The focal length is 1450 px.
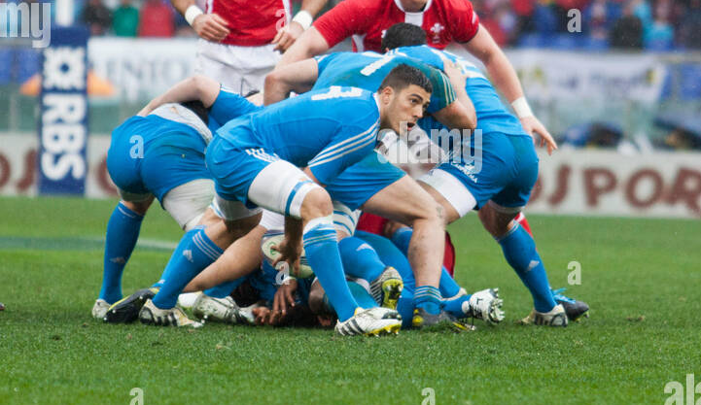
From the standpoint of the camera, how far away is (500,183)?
683cm

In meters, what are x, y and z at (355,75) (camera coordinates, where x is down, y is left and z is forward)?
(-0.58, -0.02, 6.67)

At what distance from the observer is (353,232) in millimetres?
6717

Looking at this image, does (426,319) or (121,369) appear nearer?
(121,369)

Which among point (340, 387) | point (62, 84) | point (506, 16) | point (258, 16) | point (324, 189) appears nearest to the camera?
point (340, 387)

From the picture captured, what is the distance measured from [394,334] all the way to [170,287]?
108cm

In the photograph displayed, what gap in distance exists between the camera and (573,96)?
54.4 feet

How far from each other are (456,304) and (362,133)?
3.54 ft

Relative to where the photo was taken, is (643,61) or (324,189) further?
(643,61)

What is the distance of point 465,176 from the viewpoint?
6.81 metres

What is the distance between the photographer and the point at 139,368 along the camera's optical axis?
5.10 meters

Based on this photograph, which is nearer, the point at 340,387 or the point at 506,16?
the point at 340,387

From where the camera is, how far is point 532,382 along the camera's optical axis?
4927mm

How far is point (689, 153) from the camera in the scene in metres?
16.1

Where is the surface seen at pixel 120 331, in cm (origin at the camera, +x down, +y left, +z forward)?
(55, 97, 622)

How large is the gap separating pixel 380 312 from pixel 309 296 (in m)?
0.63

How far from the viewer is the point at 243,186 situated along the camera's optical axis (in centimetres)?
613

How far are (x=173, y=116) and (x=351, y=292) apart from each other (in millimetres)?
1314

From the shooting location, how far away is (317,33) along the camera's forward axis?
25.1 ft

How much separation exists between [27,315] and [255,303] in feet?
3.48

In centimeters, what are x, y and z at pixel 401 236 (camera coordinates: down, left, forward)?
(17, -25, 711)

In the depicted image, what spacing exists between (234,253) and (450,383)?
6.58 ft

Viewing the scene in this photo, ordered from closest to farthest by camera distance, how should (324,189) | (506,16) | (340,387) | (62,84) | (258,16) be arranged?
(340,387)
(324,189)
(258,16)
(62,84)
(506,16)
